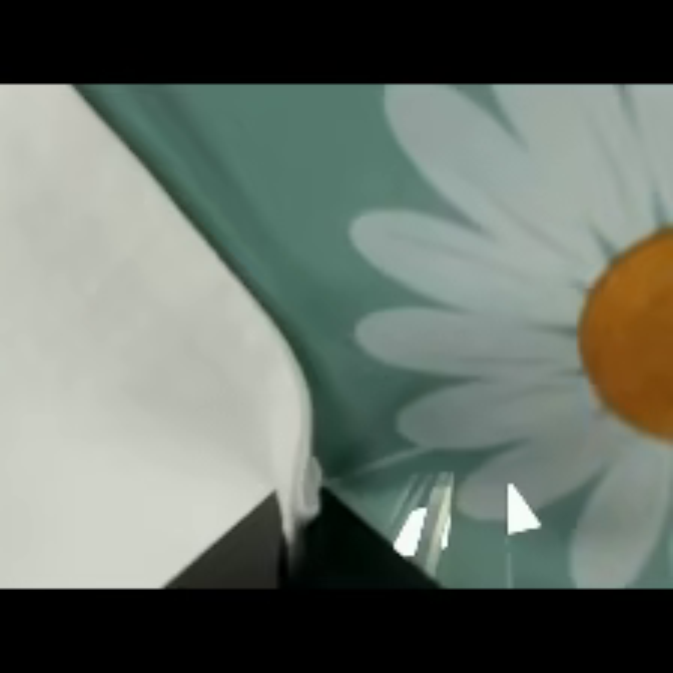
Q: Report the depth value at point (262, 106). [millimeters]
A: 136 mm
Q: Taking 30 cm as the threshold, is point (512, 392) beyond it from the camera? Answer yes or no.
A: no
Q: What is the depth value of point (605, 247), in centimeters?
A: 12.0 cm
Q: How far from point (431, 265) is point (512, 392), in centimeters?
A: 3.3 cm
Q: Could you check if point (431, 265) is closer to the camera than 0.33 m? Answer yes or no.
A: yes
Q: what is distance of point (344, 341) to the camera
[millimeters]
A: 161 mm
